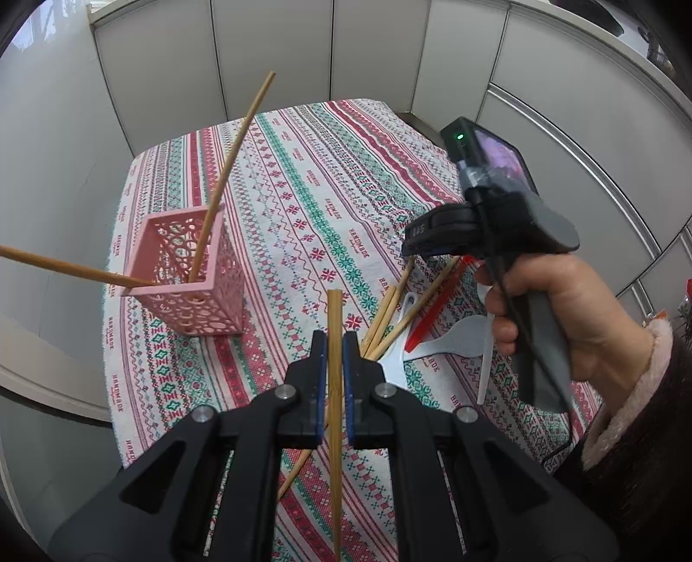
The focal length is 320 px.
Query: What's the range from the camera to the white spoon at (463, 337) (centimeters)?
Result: Close to 25.1 centimeters.
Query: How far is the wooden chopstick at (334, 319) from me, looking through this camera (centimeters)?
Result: Its depth is about 11.1 centimeters.
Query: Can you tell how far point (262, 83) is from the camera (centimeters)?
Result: The camera is 73.0 centimeters from point (262, 83).
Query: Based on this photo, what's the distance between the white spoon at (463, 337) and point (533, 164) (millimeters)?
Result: I'd say 748 millimeters.
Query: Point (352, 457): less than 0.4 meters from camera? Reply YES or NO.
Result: YES
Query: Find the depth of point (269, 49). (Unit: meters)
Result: 0.637 meters or so.
